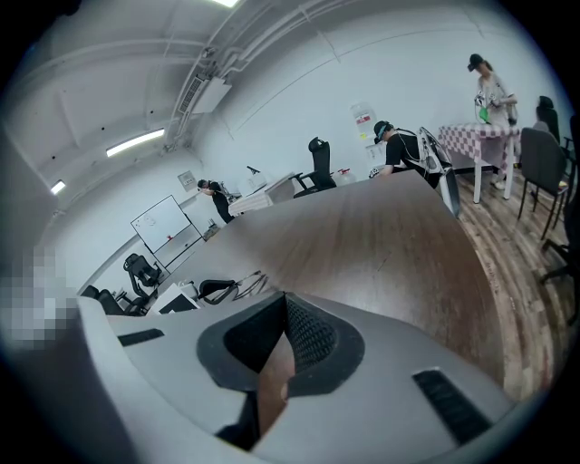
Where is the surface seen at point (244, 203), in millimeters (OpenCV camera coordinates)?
(-713, -401, 2264)

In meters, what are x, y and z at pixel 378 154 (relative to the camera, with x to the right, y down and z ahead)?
(1.252, -0.984, 1.527)

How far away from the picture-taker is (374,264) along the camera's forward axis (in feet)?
0.681

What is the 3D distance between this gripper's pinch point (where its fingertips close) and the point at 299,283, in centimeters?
16.3

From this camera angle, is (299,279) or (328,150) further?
(328,150)

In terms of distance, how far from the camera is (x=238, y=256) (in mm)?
479

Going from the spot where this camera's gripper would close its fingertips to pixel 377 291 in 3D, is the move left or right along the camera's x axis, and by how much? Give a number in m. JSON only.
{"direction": "right", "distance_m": 0.141}

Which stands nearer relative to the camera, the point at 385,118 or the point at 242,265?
the point at 242,265

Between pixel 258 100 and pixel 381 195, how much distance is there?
2.874 metres

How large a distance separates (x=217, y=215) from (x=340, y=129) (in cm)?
402.2

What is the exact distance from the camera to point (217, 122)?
2.615 metres

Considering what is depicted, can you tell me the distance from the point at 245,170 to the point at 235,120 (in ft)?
3.791

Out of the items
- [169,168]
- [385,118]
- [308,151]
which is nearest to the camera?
[385,118]

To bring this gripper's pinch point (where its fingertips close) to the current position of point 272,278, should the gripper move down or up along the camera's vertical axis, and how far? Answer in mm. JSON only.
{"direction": "down", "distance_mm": 66}

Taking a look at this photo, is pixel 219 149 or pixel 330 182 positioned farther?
pixel 219 149

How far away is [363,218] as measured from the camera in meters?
0.323

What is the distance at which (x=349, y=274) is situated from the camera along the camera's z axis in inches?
8.60

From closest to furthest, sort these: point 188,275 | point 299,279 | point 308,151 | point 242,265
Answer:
point 299,279 → point 242,265 → point 188,275 → point 308,151

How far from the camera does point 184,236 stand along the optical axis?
334.1 centimetres

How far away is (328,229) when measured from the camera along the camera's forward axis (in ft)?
1.185

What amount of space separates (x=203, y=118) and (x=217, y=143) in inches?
32.72

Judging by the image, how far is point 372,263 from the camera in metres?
0.211

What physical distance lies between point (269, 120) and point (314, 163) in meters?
1.259

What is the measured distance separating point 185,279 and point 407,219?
0.836 meters

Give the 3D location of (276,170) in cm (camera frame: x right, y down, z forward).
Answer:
(-18.8, -115.1, 268.8)

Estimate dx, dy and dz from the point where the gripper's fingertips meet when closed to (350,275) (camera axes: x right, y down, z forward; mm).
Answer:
(117, 30, 110)

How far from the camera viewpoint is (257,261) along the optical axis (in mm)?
395
